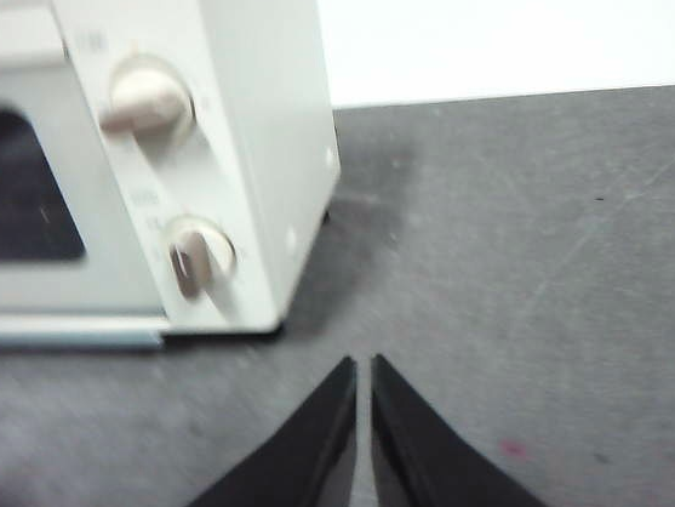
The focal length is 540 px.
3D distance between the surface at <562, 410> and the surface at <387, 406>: 0.20 m.
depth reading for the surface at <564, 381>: 0.27 m.
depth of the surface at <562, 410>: 0.26 m.
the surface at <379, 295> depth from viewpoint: 0.36 m.
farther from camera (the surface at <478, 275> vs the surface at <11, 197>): The surface at <478, 275>.
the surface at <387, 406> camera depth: 0.09 m.
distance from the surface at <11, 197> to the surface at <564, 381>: 0.29 m.
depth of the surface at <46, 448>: 0.29 m.
